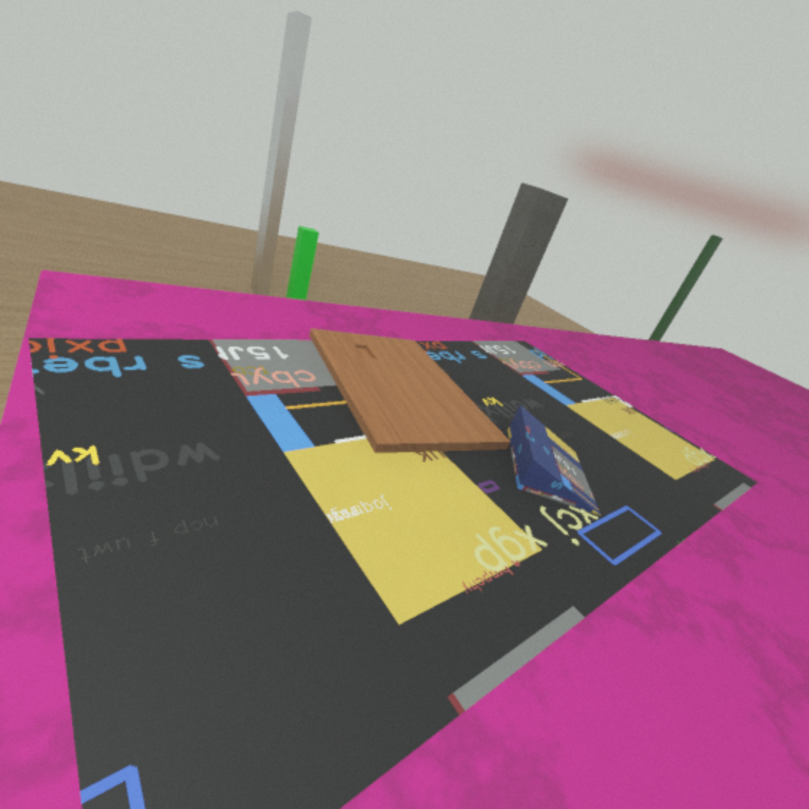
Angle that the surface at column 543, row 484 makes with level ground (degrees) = 90
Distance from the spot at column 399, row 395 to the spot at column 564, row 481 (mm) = 164
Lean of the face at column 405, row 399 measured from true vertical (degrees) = 90
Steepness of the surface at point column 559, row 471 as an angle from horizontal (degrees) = 23
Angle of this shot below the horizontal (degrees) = 28
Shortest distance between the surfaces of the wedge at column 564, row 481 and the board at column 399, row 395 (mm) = 4
